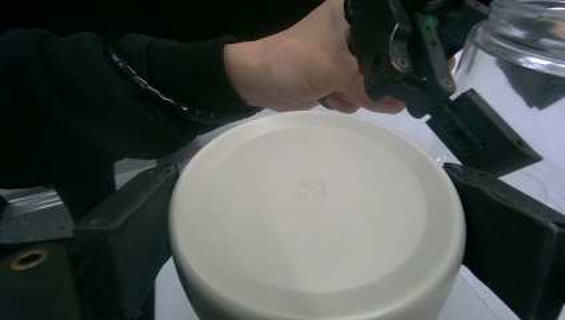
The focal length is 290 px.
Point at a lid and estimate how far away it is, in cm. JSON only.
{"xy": [313, 214], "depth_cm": 7.4}
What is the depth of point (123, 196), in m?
0.070
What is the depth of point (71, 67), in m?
0.216
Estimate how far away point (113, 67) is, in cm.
21.6
